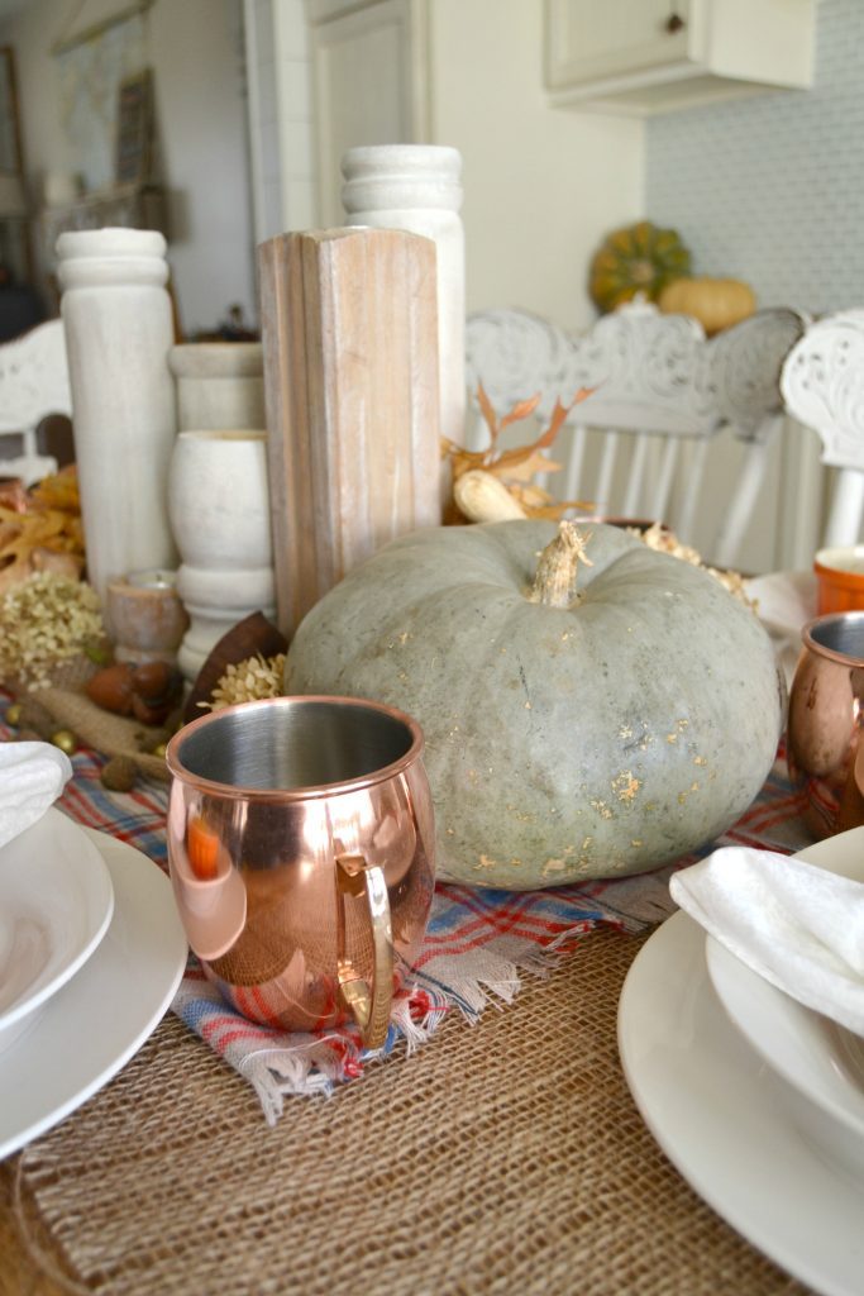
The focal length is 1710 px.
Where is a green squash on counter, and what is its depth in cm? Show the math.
Position in the image: (557, 692)
Endpoints: (316, 606), (767, 770)
Span in pixels = sqrt((767 - 316)**2 + (770 - 606)**2) = 480 px
True span ~ 19.8 cm
Distance = focal length * true span / span in pixels = 1710 * 19.8 / 480 = 70.5 cm
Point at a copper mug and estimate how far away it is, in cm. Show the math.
Position in the image: (304, 856)
Endpoints: (285, 697), (324, 1027)
Span in pixels = sqrt((324 - 285)**2 + (1027 - 697)**2) = 332 px
True span ~ 11.7 cm
Distance = focal length * true span / span in pixels = 1710 * 11.7 / 332 = 60.3 cm
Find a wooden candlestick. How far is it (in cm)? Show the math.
Position in the image: (348, 400)
Endpoints: (290, 634), (361, 229)
Span in pixels = sqrt((361 - 290)**2 + (634 - 229)**2) = 411 px
True span ~ 21.0 cm
Distance = focal length * true span / span in pixels = 1710 * 21.0 / 411 = 87.4 cm
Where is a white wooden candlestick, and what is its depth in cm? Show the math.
Position in the image: (119, 395)
Endpoints: (104, 600), (111, 229)
Span in pixels = sqrt((111 - 104)**2 + (600 - 229)**2) = 371 px
True span ~ 22.0 cm
Distance = focal length * true span / span in pixels = 1710 * 22.0 / 371 = 101.4 cm
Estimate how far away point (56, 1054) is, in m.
0.587
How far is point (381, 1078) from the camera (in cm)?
61.1
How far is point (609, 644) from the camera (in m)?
0.705
